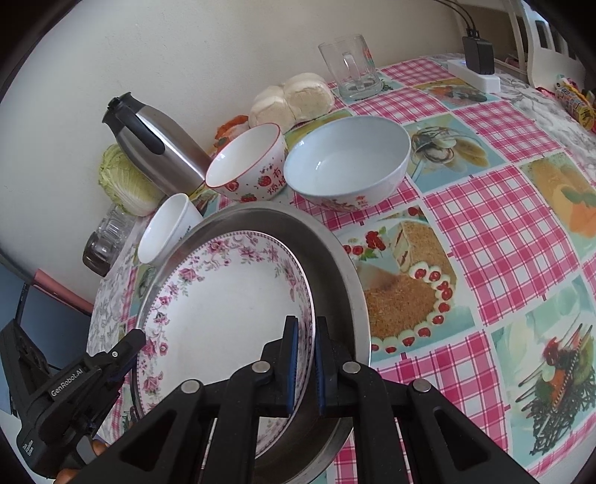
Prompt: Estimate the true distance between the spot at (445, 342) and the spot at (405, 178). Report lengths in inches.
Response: About 6.2 in.

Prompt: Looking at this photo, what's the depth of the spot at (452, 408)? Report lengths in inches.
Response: About 1.9 in.

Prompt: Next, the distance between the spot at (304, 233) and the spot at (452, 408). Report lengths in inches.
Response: About 4.9 in.

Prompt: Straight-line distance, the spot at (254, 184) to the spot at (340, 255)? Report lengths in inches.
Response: About 6.2 in.

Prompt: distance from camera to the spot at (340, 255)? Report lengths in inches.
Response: About 4.9 in.

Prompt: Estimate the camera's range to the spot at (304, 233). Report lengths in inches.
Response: About 5.7 in.

